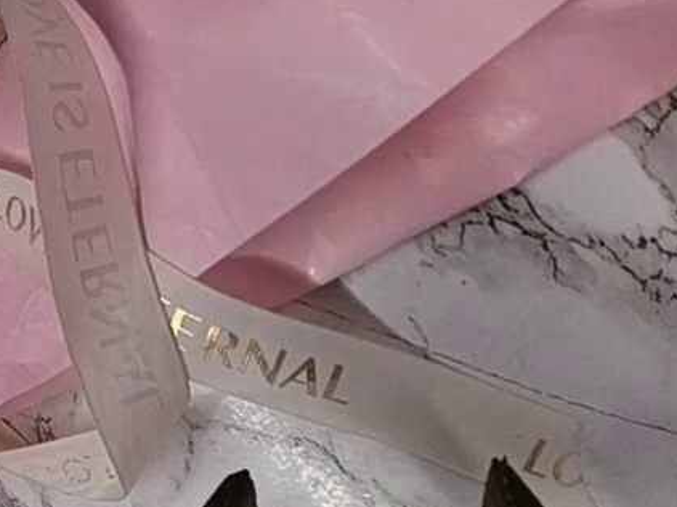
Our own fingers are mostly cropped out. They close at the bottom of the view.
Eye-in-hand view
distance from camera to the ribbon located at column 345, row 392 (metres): 0.131
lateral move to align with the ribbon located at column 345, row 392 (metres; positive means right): -0.005
